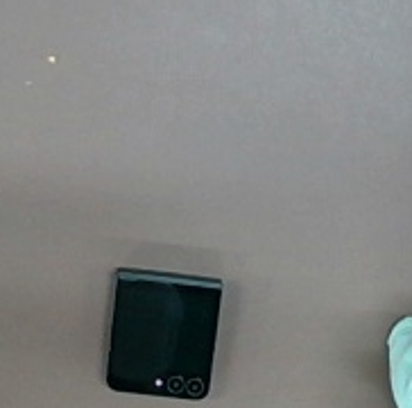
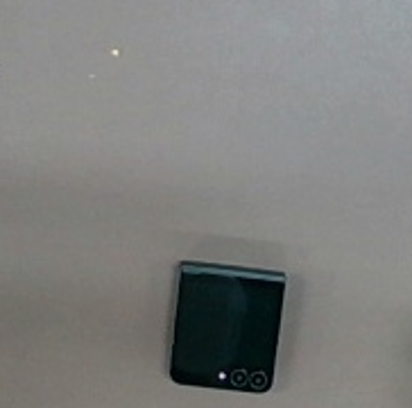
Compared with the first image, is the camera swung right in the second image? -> no
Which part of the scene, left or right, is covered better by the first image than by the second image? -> right
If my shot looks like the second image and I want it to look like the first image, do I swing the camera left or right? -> right
